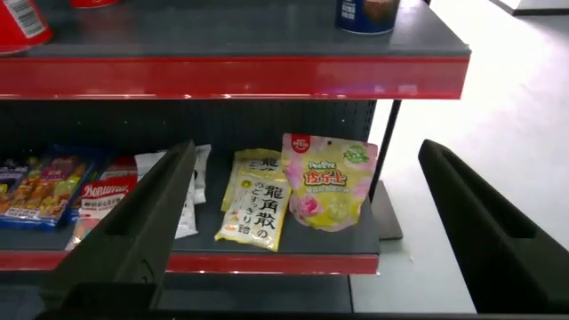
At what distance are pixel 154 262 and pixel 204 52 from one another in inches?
9.32

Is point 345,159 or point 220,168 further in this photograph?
point 220,168

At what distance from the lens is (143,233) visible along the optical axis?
80 mm

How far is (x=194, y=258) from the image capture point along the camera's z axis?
0.592 m

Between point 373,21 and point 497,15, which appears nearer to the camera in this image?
point 373,21

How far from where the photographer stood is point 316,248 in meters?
0.588

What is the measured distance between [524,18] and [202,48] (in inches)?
123.32

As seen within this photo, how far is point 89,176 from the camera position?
27.89 inches

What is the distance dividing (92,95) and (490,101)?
2.017 metres

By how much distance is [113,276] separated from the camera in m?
0.066

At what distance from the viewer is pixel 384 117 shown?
1581 mm

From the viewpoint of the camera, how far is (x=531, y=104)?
5.571ft

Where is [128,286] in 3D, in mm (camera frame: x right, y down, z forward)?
(-34, 28, 64)

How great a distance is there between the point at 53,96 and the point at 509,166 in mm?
1724

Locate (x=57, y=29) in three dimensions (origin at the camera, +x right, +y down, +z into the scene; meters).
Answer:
(-0.264, -0.153, 0.336)

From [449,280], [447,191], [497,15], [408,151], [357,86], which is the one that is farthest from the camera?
[497,15]

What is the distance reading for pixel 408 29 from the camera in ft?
1.007
